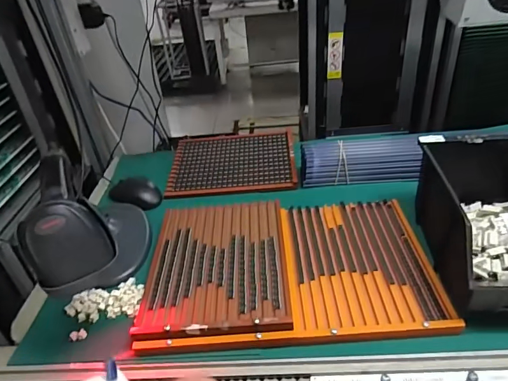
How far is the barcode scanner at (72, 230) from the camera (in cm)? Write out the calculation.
Edges: (42, 159), (102, 268)
Real size ~ 12.8 cm
Size in the image = sqrt((102 - 42)**2 + (268 - 159)**2) = 124 px
Focal length ~ 390 px
Distance = focal length * real size / size in the image = 390 * 12.8 / 124 = 40.3 cm
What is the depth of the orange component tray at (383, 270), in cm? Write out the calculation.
Edges: (294, 322), (464, 323)
Real size ~ 22.7 cm
Size in the image = sqrt((464 - 294)**2 + (323 - 322)**2) = 170 px
Distance = focal length * real size / size in the image = 390 * 22.7 / 170 = 52.1 cm
